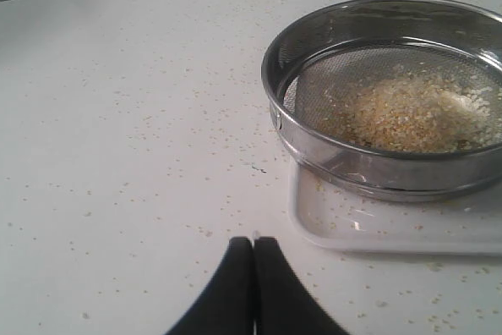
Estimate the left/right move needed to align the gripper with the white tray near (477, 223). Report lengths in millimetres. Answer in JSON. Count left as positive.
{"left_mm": -143}

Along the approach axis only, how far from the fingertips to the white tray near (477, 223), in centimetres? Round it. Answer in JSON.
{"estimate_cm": 13}

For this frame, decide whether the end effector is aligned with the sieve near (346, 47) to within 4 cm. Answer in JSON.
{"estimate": false}

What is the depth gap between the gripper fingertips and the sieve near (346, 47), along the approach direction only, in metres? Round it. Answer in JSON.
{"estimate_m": 0.30}

